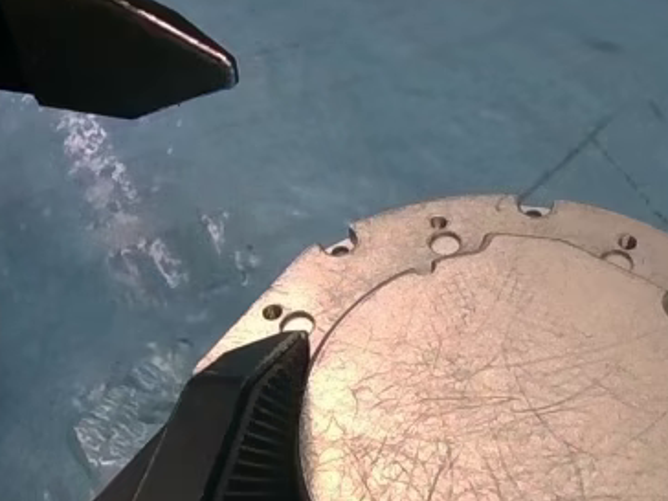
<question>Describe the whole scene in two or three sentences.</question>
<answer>A flat, scratched metal plate with a rounded edge lies on a worn blue surface, with small holes and notches along its rim. Two dark gripper fingers reach in from the left, and the lower one overlaps the edge of the plate. The blue surface has pale scuffed patches and a few dark lines.</answer>
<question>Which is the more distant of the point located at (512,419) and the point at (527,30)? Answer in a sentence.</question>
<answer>The farther one is the point at (527,30).</answer>
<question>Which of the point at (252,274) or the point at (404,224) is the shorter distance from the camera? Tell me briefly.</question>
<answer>The point at (404,224), by the look of it.</answer>
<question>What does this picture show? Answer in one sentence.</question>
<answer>It shows a close view of dark gripper fingers next to a scratched, rounded metal part on a blue surface.</answer>
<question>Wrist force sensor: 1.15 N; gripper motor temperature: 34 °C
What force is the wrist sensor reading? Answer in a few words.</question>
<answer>1.15 N</answer>
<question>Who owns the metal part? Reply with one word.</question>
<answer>Unknown</answer>
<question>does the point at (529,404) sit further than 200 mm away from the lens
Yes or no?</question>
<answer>no</answer>
